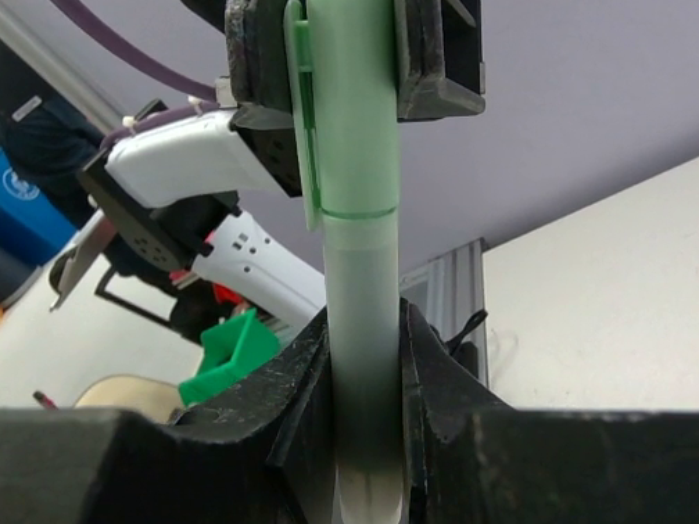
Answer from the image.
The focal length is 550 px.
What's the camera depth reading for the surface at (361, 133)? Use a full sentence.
In camera coordinates, the surface at (361, 133) has a depth of 0.092 m.
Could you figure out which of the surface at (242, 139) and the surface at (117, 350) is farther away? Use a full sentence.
Depth comparison of the surface at (242, 139) and the surface at (117, 350): the farther is the surface at (117, 350).
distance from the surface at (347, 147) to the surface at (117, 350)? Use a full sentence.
The 3D distance between the surface at (347, 147) and the surface at (117, 350) comes to 2.067 m.
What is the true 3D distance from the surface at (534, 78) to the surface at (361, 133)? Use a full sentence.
The surface at (361, 133) lies at a distance from the surface at (534, 78) of about 0.616 m.
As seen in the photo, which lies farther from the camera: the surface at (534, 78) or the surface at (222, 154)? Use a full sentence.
Measured from the camera, the farther of the surface at (534, 78) and the surface at (222, 154) is the surface at (534, 78).
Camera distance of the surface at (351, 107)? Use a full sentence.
In this image, the depth of the surface at (351, 107) is roughly 0.090 m.
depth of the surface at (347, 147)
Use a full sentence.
The surface at (347, 147) sits 0.093 m from the camera.
